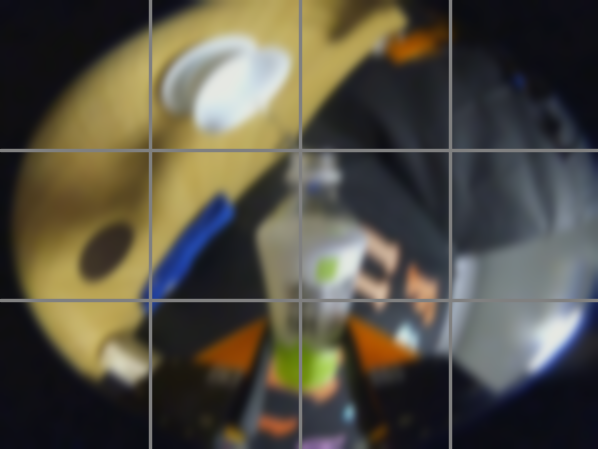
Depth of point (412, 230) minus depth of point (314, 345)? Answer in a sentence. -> The front-to-back separation from point (314, 345) back to point (412, 230) is 32.1 in.
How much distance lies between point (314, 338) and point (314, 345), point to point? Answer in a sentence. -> As the crow flies, point (314, 338) to point (314, 345) is 0.3 in.
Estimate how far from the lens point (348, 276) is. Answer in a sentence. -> From where the picture was taken, point (348, 276) is about 3.7 in away.
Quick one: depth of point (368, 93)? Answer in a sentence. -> The scene depth at point (368, 93) is 24.4 in.
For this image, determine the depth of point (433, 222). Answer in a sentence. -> The distance between the lens and point (433, 222) is 42.1 in.
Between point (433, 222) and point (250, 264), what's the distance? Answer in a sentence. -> The straight-line distance between point (433, 222) and point (250, 264) is 44.8 in.
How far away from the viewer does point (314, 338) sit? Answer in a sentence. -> Point (314, 338) lies at roughly 4.0 in from the camera.
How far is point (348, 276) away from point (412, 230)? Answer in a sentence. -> From point (348, 276) to point (412, 230) it is 39.4 in.
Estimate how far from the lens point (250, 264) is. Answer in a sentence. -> The photo places point (250, 264) at a depth of 21.7 in.
